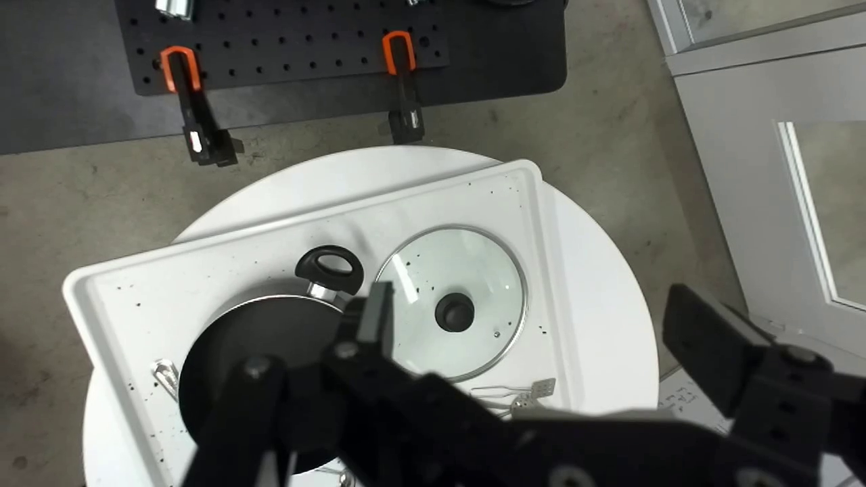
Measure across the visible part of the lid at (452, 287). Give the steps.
Physical size ≈ 24.2 cm
Opposite edges: (440, 228), (470, 376)
Size in pixels = √((470 − 440)² + (376 − 228)²) = 151 px
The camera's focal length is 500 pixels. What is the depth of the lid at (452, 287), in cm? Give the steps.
Depth = focal length × physical size ÷ size in pixels = 500 × 24.2 ÷ 151 = 80.1 cm
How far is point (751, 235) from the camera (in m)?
1.634
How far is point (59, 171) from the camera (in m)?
1.324
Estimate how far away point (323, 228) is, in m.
0.711
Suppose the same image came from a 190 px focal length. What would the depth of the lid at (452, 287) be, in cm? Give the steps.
Depth = focal length × physical size ÷ size in pixels = 190 × 24.2 ÷ 151 = 30.5 cm
